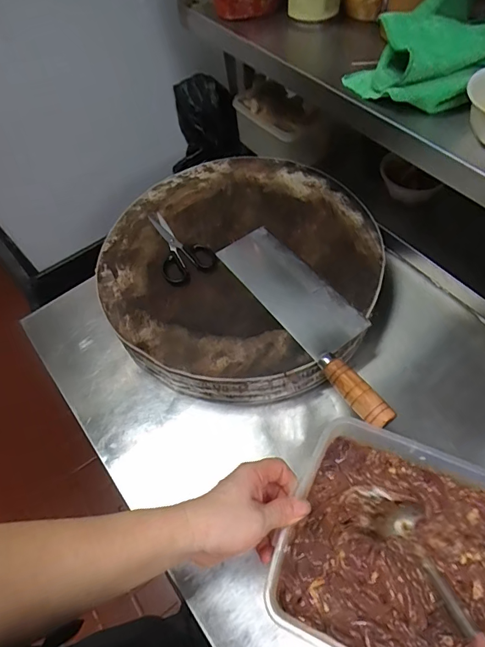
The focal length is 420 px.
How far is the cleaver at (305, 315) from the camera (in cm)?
55.1
